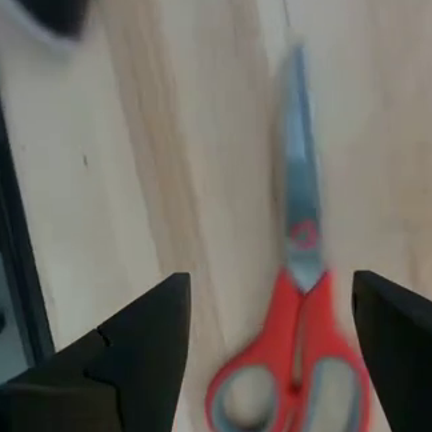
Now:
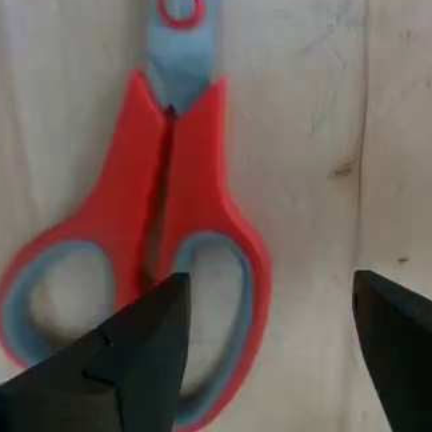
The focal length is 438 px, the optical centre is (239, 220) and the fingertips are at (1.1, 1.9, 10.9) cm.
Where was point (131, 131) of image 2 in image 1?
[279, 300]
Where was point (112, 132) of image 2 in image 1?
[269, 302]
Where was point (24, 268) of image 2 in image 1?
[221, 383]
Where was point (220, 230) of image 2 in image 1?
[335, 355]
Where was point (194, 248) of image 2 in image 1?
[321, 366]
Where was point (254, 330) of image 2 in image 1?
[363, 417]
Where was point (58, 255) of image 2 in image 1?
[240, 373]
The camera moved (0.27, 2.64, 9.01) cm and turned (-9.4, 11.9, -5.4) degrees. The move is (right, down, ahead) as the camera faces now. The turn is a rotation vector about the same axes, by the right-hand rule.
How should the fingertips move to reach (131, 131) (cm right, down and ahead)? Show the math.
Same point in image 1: (279, 300)
Lens distortion: small
Corrected for the turn = (279, 300) rotated by (9.4, -11.9, 5.4) degrees = (183, 226)
Disparity in y = 226 - 131 = 95 px
Pixels from centre = 226 - 220 = 6 px
Depth = (focal length · move down - pixels from centre · move ahead) / disparity = (438 · 2.64 - 6 · 9.01) / 95 = (1156.32 - 54.06) / 95 = 1102.26 / 95 = 11.6 cm
Right of the camera = (x - centre x) · depth / focal length = (131 - 239) · 11.6 / 438 = -2.9 cm
Down from the camera = (y - centre y) · depth / focal length = (131 - 220) · 11.6 / 438 = -2.4 cm
From the fingertips = (right, down, depth) - fingertips = (-2.9, -2.4, 11.6) - (1.1, 1.9, 10.9) = (-4.0, -4.3, 0.7) cm
Would the fingertips close on that exact spot? no
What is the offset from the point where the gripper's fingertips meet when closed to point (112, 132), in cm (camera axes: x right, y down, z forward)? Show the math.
Same point in image 1: (269, 302)
Lens distortion: small
Corrected for the turn = (269, 302) rotated by (9.4, -11.9, 5.4) degrees = (173, 228)
Disparity in y = 228 - 132 = 96 px
Pixels from centre = 228 - 220 = 8 px
Depth = (focal length · move down - pixels from centre · move ahead) / disparity = (438 · 2.64 - 8 · 9.01) / 96 = (1156.32 - 72.08) / 96 = 1084.24 / 96 = 11.3 cm
Right of the camera = (x - centre x) · depth / focal length = (112 - 239) · 11.3 / 438 = -3.3 cm
Down from the camera = (y - centre y) · depth / focal length = (132 - 220) · 11.3 / 438 = -2.3 cm
From the fingertips = (right, down, depth) - fingertips = (-3.3, -2.3, 11.3) - (1.1, 1.9, 10.9) = (-4.4, -4.2, 0.4) cm
Would the fingertips close on that exact spot? no
